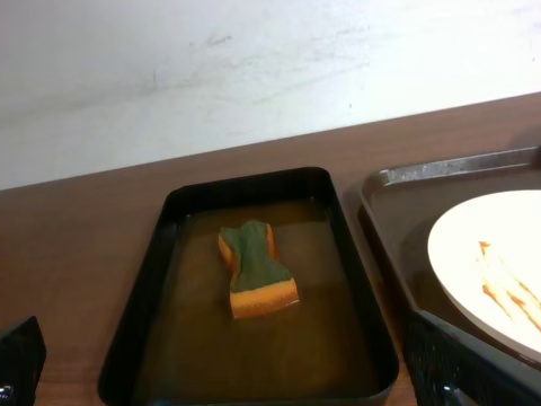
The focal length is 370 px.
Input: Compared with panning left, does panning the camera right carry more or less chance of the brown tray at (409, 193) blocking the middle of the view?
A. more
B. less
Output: A.
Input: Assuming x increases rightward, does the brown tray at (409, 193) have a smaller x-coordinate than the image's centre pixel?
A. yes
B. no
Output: B.
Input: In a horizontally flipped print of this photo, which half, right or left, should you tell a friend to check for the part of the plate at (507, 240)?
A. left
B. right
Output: A.
